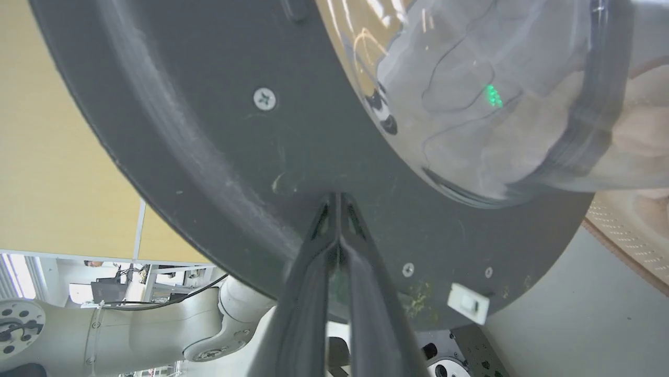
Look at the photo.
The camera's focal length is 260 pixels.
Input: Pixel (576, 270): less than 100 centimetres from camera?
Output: yes
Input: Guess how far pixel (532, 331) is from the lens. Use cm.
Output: about 45.3 centimetres
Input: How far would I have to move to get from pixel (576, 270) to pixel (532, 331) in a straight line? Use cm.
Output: about 13.6 centimetres
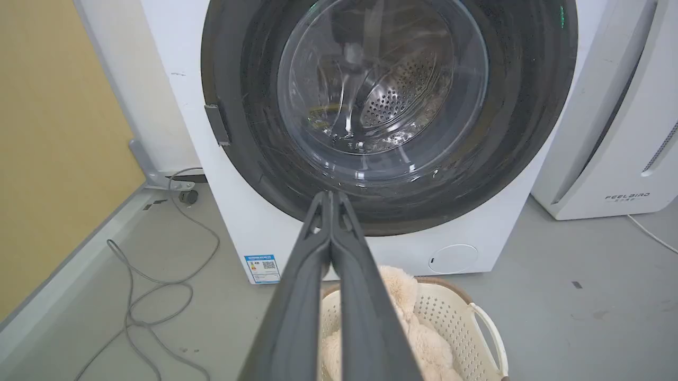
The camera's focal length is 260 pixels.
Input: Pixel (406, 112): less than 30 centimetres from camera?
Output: no
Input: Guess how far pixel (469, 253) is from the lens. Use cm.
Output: about 58.6 centimetres
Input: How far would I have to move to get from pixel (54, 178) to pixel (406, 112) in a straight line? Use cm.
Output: about 94.9 centimetres
